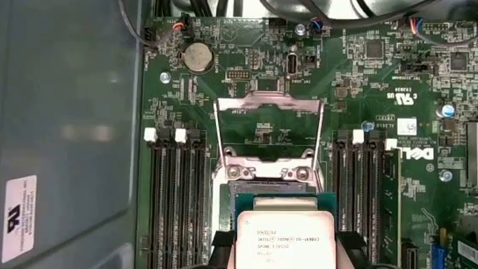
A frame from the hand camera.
The span of the white sticker @ (18,242) along its longest direction is 1.2 in.
